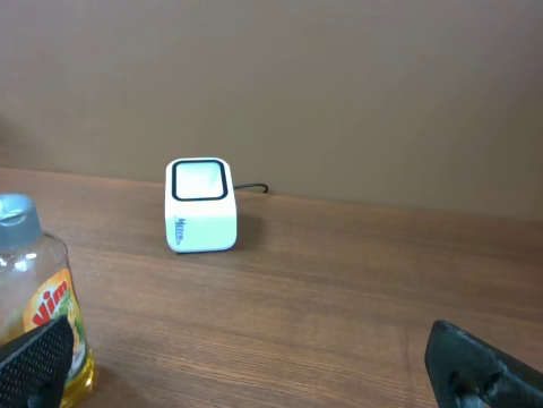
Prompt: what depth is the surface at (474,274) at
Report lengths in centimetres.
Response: 46.1 centimetres

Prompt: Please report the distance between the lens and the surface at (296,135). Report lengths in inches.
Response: 23.8 inches

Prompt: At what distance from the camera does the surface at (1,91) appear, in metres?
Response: 0.646 metres

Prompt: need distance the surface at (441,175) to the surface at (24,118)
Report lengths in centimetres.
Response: 75.1 centimetres

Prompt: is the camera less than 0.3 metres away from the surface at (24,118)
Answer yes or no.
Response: no

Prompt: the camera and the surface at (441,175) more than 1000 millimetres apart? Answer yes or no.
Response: no

